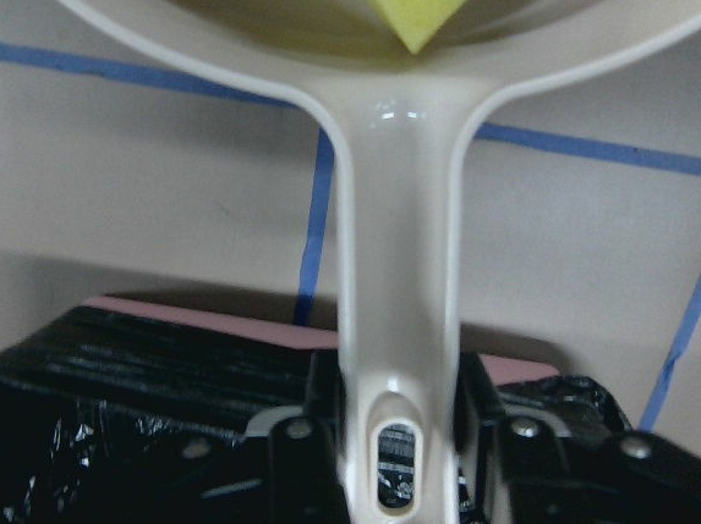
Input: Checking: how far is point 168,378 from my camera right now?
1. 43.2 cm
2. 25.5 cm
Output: 2
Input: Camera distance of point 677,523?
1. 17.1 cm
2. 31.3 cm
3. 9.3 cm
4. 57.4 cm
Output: 3
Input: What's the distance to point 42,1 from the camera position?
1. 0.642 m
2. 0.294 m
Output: 2
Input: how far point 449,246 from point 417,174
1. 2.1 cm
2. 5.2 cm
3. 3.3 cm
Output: 1
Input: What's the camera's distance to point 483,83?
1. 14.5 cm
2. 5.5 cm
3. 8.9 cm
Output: 1
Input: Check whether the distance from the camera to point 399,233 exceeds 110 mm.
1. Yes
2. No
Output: 1
